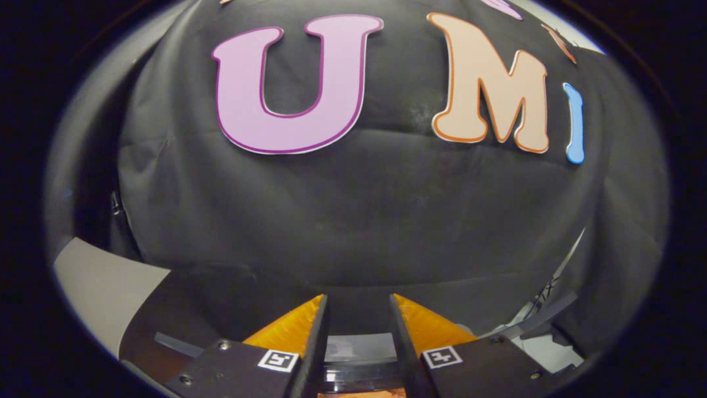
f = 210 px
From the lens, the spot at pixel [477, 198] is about 29 cm away.
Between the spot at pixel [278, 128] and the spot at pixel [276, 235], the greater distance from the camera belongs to the spot at pixel [276, 235].
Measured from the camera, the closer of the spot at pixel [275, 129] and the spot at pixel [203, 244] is the spot at pixel [275, 129].
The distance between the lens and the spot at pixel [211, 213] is 30 cm.
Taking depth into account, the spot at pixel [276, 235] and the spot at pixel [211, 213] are 12 cm apart.
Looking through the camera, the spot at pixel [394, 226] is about 30 cm away.
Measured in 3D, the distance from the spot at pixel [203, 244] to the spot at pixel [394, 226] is 34 cm.
